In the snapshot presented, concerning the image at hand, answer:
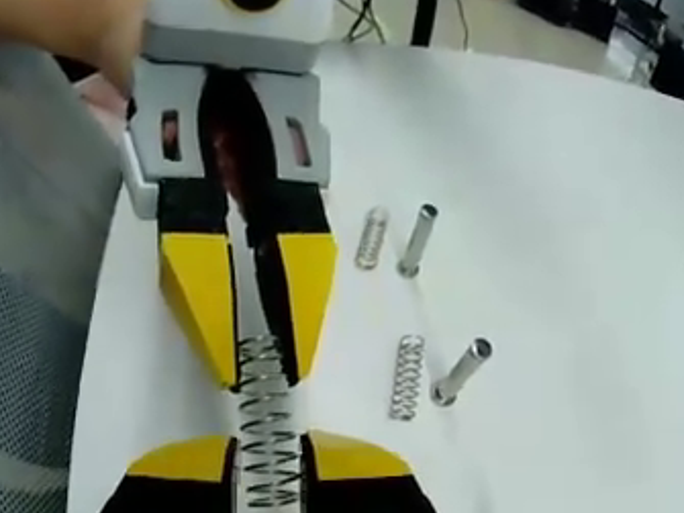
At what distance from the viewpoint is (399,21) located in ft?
9.076

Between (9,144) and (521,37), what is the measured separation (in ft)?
13.487

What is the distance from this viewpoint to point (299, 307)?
13.5 cm

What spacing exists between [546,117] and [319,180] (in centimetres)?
49.1

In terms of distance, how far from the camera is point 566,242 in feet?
1.171

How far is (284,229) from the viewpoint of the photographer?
145mm

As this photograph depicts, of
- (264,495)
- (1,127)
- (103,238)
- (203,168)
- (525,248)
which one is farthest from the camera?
(525,248)

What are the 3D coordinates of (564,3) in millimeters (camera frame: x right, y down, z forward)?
(2749, -2823, 3913)

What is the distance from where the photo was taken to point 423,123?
0.454 meters

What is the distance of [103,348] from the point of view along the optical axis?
231 millimetres

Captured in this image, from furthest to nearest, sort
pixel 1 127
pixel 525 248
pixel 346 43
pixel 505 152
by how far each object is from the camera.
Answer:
pixel 346 43 > pixel 505 152 > pixel 525 248 > pixel 1 127

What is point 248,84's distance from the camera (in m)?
0.165

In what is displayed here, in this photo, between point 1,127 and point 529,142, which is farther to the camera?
point 529,142

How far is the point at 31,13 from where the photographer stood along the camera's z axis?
7.08 inches

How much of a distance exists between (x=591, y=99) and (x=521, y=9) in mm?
4788

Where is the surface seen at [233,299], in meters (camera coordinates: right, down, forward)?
(-0.032, 0.013, 0.127)

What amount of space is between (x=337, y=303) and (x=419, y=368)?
69mm

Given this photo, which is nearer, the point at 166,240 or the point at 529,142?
the point at 166,240

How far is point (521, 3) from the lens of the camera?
4140 mm

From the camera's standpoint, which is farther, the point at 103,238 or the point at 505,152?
the point at 505,152

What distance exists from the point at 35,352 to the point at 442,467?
250mm

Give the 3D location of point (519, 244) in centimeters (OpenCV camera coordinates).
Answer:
(15.2, -1.0, 34.6)

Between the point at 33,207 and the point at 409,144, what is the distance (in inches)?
13.36
